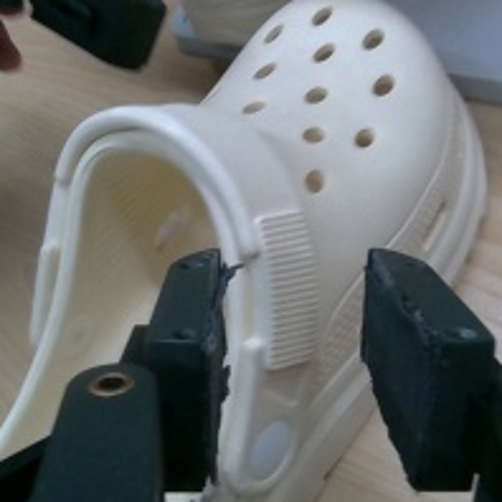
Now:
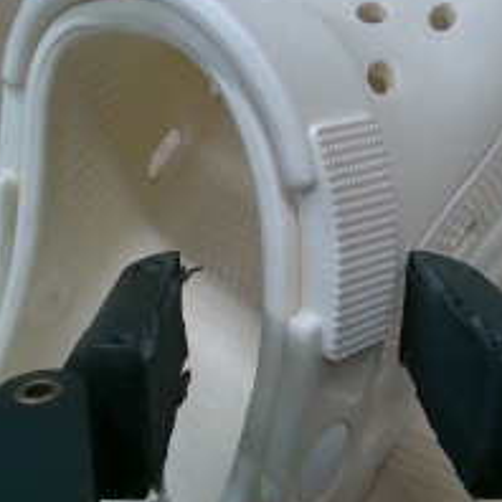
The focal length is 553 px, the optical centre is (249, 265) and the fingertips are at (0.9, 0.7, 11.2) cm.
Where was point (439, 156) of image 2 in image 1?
[358, 235]
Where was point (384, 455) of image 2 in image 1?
[330, 464]
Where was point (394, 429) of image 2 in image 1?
[337, 442]
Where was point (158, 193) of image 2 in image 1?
[160, 259]
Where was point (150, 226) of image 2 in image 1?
[154, 285]
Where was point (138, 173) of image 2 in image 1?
[146, 243]
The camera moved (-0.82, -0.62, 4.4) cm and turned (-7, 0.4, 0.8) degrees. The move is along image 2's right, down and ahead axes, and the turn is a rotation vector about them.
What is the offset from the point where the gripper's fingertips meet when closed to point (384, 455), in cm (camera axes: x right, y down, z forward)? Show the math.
Same point in image 1: (330, 464)
Lens distortion: small
With the camera's turn undone = (330, 464) rotated by (7, -0.4, -0.8) degrees = (326, 389)
Shift in y = 389 - 455 = -66 px
Pixels from centre = 389 - 265 = 124 px
Depth = (focal length * move down - pixels from centre * move ahead) / shift = (553 * (-0.62) - 124 * 4.4) / (-66) = (-342.86 - 545.6) / (-66) = -888.46 / (-66) = 13.5 cm
Right of the camera = (x - centre x) * depth / focal length = (384 - 249) * 13.5 / 553 = 3.3 cm
Down from the camera = (y - centre y) * depth / focal length = (455 - 265) * 13.5 / 553 = 4.6 cm
From the fingertips = (right, down, depth) - fingertips = (3.3, 4.6, 13.5) - (0.9, 0.7, 11.2) = (2.4, 3.9, 2.3) cm
If I closed now, would that point be between the fingertips? no
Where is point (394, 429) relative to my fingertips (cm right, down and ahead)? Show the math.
Same point in image 1: (337, 442)
Lens distortion: small
With the camera's turn undone = (337, 442) rotated by (7, -0.4, -0.8) degrees = (332, 369)
Shift in x = 332 - 394 = -62 px
Pixels from centre = 332 - 249 = 83 px
Depth = (focal length * move right - pixels from centre * move ahead) / shift = (553 * (-0.82) - 83 * 4.4) / (-62) = (-453.46 - 365.2) / (-62) = -818.66 / (-62) = 13.2 cm
Right of the camera = (x - centre x) * depth / focal length = (394 - 249) * 13.2 / 553 = 3.5 cm
Down from the camera = (y - centre y) * depth / focal length = (429 - 265) * 13.2 / 553 = 3.9 cm
From the fingertips = (right, down, depth) - fingertips = (3.5, 3.9, 13.2) - (0.9, 0.7, 11.2) = (2.6, 3.2, 2.0) cm
If I closed now, would that point be between the fingertips? no
